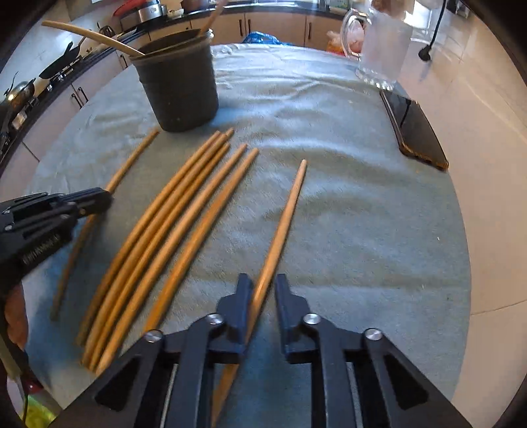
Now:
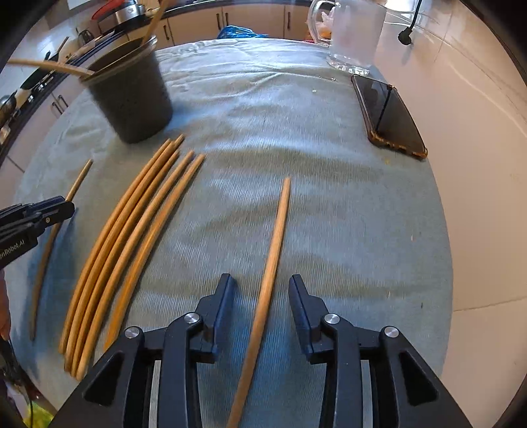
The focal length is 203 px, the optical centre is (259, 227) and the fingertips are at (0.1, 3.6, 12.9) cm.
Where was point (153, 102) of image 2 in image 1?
[202, 94]
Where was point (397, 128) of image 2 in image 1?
[423, 141]
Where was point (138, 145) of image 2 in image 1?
[184, 134]
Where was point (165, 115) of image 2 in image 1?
[213, 108]
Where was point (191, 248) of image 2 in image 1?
[250, 235]
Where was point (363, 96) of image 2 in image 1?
[393, 111]
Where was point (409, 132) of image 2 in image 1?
[433, 146]
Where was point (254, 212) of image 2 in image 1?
[310, 206]
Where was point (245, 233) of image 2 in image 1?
[303, 224]
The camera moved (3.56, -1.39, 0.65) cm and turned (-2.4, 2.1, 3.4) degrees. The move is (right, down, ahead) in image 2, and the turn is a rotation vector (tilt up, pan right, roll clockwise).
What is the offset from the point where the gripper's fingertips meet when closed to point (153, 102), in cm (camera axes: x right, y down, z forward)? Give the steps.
In image 1: (202, 94)
Lens distortion: too large to triangulate
Depth ≈ 15.0 cm
Right of the camera ≈ -10.4 cm
Down from the camera ≈ -12.2 cm
From the fingertips = (right, down, depth) - fingertips = (-10.4, -12.2, 15.0) - (0.1, 3.6, 12.9) = (-10.5, -15.8, 2.1) cm
Between the fingers? no
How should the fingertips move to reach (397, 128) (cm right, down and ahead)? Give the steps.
In image 1: (423, 141)
Lens distortion: too large to triangulate
Depth ≈ 17.3 cm
Right of the camera ≈ 16.0 cm
Down from the camera ≈ -11.5 cm
From the fingertips = (right, down, depth) - fingertips = (16.0, -11.5, 17.3) - (0.1, 3.6, 12.9) = (15.9, -15.1, 4.4) cm
Between the fingers? no
